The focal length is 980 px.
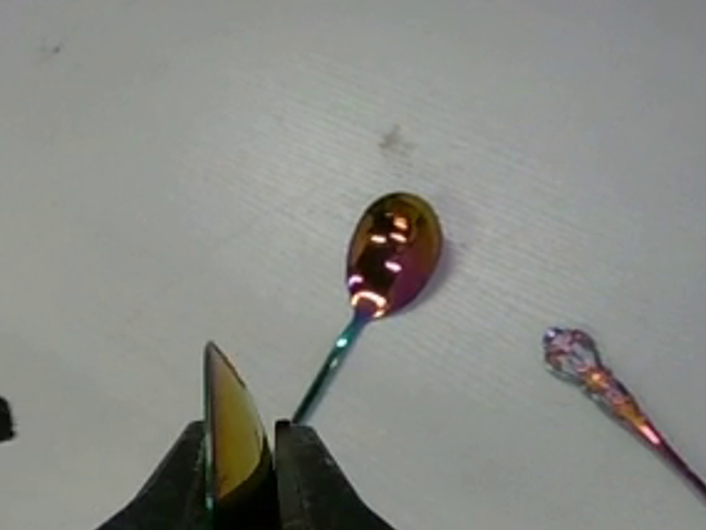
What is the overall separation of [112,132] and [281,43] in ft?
0.310

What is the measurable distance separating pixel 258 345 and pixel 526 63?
0.561 ft

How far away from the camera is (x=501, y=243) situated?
0.421 metres

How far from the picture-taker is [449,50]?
0.452 meters

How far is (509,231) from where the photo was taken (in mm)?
422

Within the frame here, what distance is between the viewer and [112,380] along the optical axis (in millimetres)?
445

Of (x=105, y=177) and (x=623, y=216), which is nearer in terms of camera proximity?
(x=623, y=216)

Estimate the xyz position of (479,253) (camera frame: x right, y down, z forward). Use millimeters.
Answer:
(53, -4, 422)

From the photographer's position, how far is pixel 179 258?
0.453 metres

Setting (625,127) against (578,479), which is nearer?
(578,479)

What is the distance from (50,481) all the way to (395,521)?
6.35 inches

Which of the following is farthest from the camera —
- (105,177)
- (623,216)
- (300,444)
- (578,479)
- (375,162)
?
(105,177)

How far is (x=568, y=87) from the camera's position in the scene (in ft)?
1.426

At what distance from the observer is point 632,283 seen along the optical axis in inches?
15.94

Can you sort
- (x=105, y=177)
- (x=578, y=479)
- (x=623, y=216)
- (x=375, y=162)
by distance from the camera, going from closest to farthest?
(x=578, y=479) < (x=623, y=216) < (x=375, y=162) < (x=105, y=177)

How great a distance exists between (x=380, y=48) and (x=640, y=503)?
229mm

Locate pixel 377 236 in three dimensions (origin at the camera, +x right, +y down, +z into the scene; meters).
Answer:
(0.010, -0.011, 0.407)

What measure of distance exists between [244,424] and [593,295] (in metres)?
0.293

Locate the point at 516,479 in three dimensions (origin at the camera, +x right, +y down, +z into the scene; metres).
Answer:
(0.064, 0.085, 0.393)

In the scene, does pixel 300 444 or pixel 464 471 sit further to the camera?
pixel 464 471

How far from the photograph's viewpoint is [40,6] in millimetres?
515

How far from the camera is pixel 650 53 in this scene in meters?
0.430
